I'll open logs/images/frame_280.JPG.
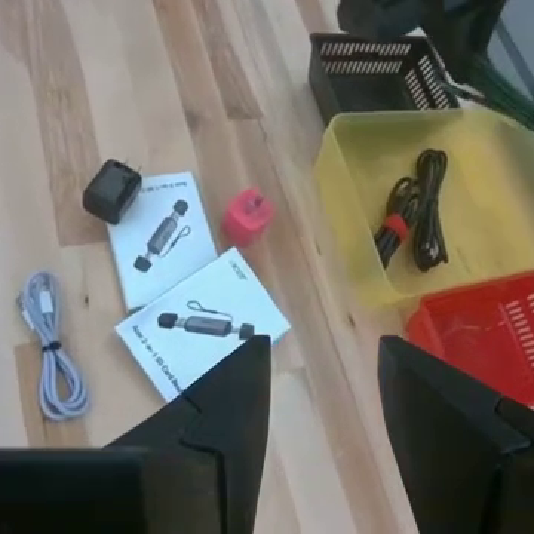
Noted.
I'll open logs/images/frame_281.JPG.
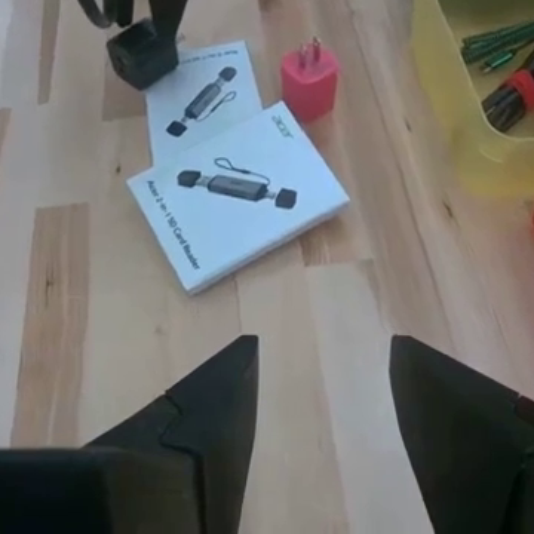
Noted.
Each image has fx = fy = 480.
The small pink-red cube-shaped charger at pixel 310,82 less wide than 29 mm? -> no
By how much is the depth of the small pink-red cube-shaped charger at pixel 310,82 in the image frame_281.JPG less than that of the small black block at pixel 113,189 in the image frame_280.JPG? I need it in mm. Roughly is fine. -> 50 mm
